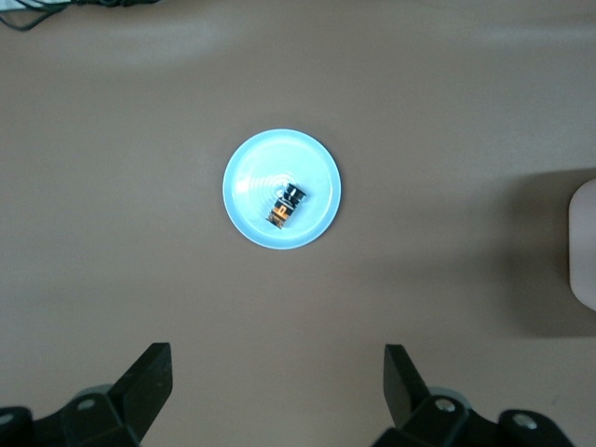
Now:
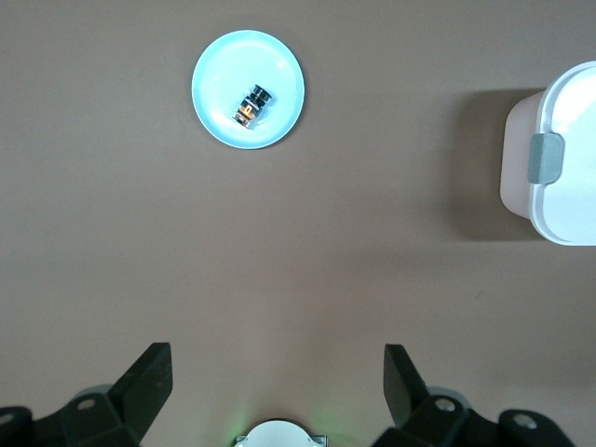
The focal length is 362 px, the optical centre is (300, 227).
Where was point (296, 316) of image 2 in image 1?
[342, 425]
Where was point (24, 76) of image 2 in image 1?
[61, 186]
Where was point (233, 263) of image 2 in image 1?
[271, 367]
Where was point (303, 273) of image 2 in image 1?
[348, 377]
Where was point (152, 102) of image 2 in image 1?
[183, 204]
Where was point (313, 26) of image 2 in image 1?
[346, 119]
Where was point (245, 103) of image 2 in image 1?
[279, 204]
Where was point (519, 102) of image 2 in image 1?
[585, 184]
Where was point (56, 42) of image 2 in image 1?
[91, 152]
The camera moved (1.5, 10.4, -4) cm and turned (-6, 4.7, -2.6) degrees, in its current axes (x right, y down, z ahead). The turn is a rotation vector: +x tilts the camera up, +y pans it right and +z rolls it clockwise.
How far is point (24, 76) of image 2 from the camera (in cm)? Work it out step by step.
Same point in image 1: (61, 186)
Lens distortion: small
With the camera's turn undone = (61, 186) rotated by (6, -4.7, 2.6) degrees = (14, 131)
Disparity in y = 131 - 76 = 55 px
Pixels from centre = 131 - 227 = -96 px
Depth = (focal length * move down - pixels from centre * move ahead) / disparity = (362 * 10.4 - (-96) * (-4)) / 55 = (3764.8 - 384) / 55 = 3380.8 / 55 = 61.5 cm
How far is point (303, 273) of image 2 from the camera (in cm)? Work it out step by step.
Same point in image 1: (348, 377)
Lens distortion: small
With the camera's turn undone = (348, 377) rotated by (6, -4.7, 2.6) degrees = (311, 335)
Disparity in y = 335 - 273 = 62 px
Pixels from centre = 335 - 227 = 108 px
Depth = (focal length * move down - pixels from centre * move ahead) / disparity = (362 * 10.4 - 108 * (-4)) / 62 = (3764.8 - (-432)) / 62 = 4196.8 / 62 = 67.7 cm
